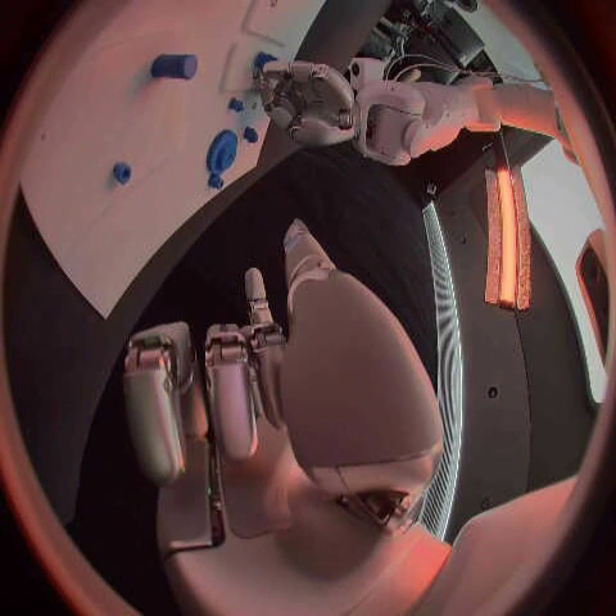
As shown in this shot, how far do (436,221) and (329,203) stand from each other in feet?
7.178

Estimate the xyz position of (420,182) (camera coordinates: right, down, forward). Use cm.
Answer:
(210.8, -180.5, 240.1)

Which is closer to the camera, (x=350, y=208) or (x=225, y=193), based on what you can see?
(x=225, y=193)

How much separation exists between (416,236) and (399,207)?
36.2 cm

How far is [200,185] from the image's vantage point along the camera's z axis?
215mm

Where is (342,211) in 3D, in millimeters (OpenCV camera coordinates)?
(279, -558, 1160)

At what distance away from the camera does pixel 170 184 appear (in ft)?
0.507

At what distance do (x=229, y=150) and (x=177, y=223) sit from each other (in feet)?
0.386

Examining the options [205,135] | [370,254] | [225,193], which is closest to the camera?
[205,135]

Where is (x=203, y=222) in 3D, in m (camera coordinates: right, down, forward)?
(-0.198, -0.136, 0.296)

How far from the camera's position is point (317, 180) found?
1.152 metres

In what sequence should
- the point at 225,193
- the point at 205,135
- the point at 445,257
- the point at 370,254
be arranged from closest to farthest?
the point at 205,135 < the point at 225,193 < the point at 370,254 < the point at 445,257

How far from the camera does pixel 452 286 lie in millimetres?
1414

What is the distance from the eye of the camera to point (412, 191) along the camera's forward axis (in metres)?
2.557

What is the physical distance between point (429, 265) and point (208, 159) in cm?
226.1

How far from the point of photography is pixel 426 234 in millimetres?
2132

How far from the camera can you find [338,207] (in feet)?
3.784

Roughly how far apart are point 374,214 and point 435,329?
3.325 feet

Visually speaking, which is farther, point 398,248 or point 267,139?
point 398,248

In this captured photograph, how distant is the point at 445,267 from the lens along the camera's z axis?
5.247 ft

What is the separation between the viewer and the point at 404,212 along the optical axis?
1.884 meters

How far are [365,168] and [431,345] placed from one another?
169.0 cm

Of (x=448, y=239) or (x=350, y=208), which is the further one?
(x=448, y=239)
